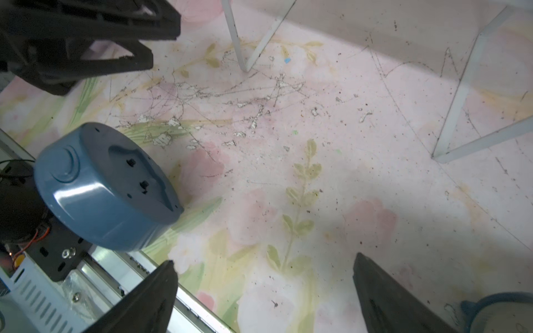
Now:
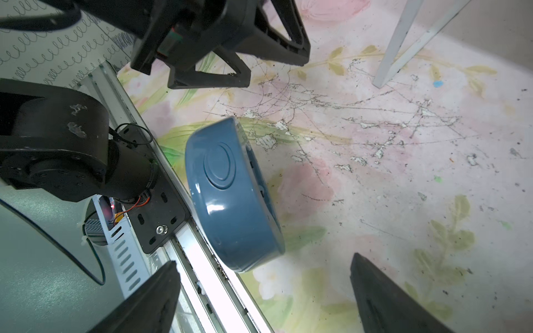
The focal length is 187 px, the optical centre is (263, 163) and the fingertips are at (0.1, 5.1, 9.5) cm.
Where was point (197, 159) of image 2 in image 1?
[42, 165]
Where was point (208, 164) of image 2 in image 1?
[52, 166]
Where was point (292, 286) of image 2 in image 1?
[202, 253]
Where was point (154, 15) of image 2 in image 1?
out of view
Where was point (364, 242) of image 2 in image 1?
[251, 196]
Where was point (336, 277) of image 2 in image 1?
[235, 231]
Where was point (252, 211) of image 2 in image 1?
[103, 193]
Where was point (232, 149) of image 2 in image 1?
[75, 147]
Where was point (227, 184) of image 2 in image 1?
[73, 177]
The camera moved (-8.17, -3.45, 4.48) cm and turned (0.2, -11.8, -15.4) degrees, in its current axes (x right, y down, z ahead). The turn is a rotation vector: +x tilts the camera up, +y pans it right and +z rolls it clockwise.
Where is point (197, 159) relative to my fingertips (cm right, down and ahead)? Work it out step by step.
Match in image 1: (42, 165)
Lens distortion: small
With the camera's turn undone = (42, 165) rotated by (-0.2, 11.8, 15.4) degrees = (122, 122)
Parallax in x = 122 - 197 = -75 px
Pixels from centre = 122 - 263 = -141 px
Depth = (focal length · move right - pixels from centre · move ahead) / parallax = (187 · (-8.17) - (-141) · 4.48) / (-75) = (-1527.79 - (-631.68)) / (-75) = -896.11 / (-75) = 11.9 cm
Right of the camera = (x - centre x) · depth / focal length = (197 - 263) · 11.9 / 187 = -4.2 cm
Down from the camera = (y - centre y) · depth / focal length = (159 - 163) · 11.9 / 187 = -0.3 cm
Offset = (right, down, depth) - fingertips = (-4.2, -0.3, 11.9) - (0.1, 5.1, 9.5) = (-4.3, -5.4, 2.4) cm
Between the fingers? no
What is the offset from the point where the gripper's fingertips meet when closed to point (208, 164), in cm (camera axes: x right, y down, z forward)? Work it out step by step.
Match in image 1: (52, 166)
Lens distortion: small
With the camera's turn undone = (52, 166) rotated by (-0.2, 11.8, 15.4) degrees = (129, 124)
Parallax in x = 129 - 208 = -79 px
Pixels from centre = 129 - 263 = -134 px
Depth = (focal length · move right - pixels from centre · move ahead) / parallax = (187 · (-8.17) - (-134) · 4.48) / (-79) = (-1527.79 - (-600.32)) / (-79) = -927.47 / (-79) = 11.7 cm
Right of the camera = (x - centre x) · depth / focal length = (208 - 263) · 11.7 / 187 = -3.4 cm
Down from the camera = (y - centre y) · depth / focal length = (164 - 163) · 11.7 / 187 = 0.1 cm
Offset = (right, down, depth) - fingertips = (-3.4, 0.1, 11.7) - (0.1, 5.1, 9.5) = (-3.5, -5.0, 2.2) cm
Between the fingers? no
